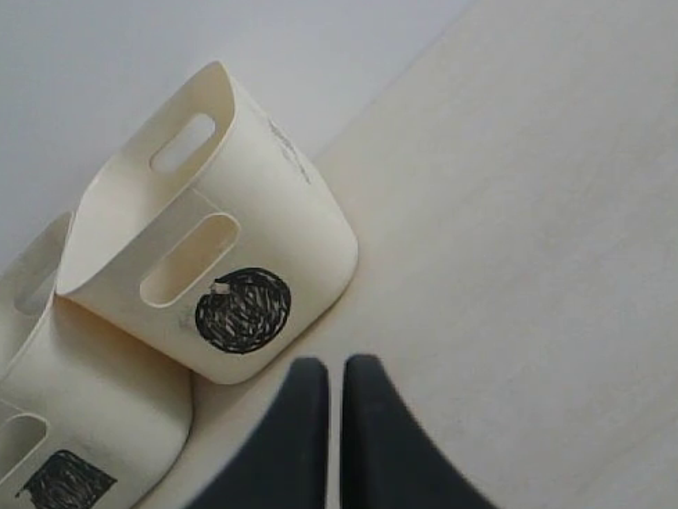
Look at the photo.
In terms of distance to the camera, which is greater: the spot at pixel 436,175 or the circle bin located at 208,251? If it isn't there, say "unknown". The spot at pixel 436,175.
